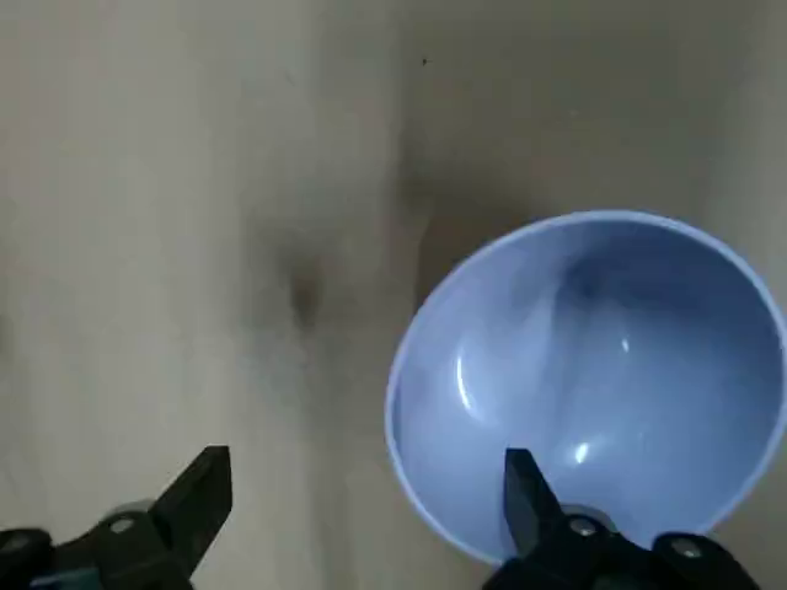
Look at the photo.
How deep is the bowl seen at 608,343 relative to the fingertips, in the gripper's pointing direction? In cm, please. 4.8 cm
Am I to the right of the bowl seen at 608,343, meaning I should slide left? no
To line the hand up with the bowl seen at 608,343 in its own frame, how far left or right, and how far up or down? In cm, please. 9.6 cm to the right, 2.7 cm up
